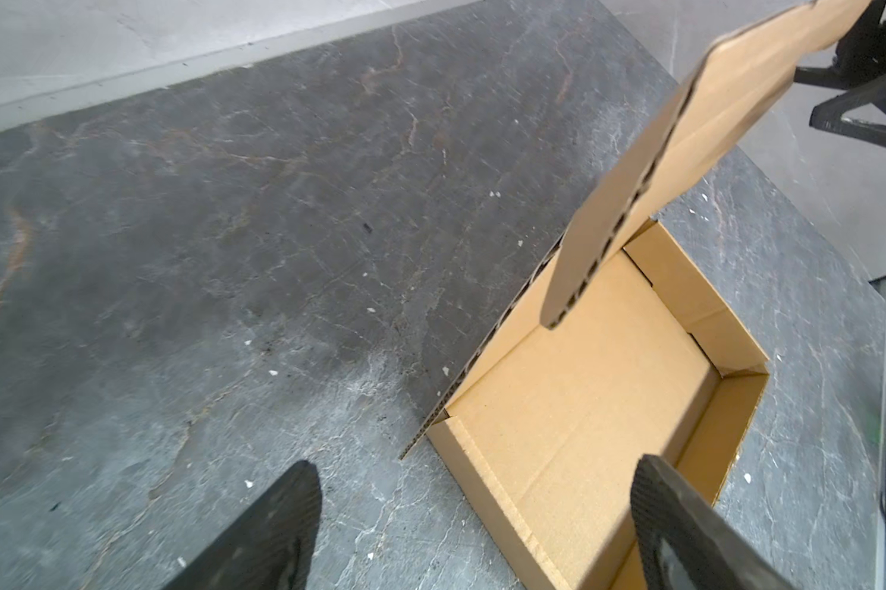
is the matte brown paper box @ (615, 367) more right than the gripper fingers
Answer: Yes.
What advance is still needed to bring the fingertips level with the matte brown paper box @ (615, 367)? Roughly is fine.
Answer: Approximately 0.22 metres.
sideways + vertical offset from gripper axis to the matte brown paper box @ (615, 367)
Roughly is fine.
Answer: 0.13 metres to the right, 0.16 metres down.
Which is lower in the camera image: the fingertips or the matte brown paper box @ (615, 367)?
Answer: The fingertips.
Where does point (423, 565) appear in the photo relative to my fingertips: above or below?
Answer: Below.
